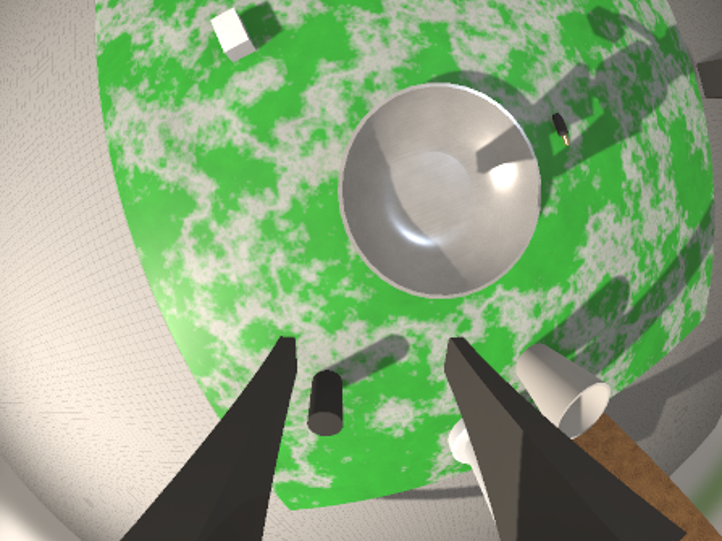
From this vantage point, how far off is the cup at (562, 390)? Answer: roughly 218 mm
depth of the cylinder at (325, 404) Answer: roughly 234 mm
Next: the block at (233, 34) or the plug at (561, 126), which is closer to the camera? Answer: the block
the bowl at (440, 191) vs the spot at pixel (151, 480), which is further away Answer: the spot at pixel (151, 480)
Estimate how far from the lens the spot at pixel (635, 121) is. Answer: roughly 238 mm
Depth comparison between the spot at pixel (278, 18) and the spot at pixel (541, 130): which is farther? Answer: the spot at pixel (541, 130)
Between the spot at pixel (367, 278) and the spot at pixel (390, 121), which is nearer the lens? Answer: the spot at pixel (390, 121)
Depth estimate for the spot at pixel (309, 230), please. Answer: roughly 249 mm
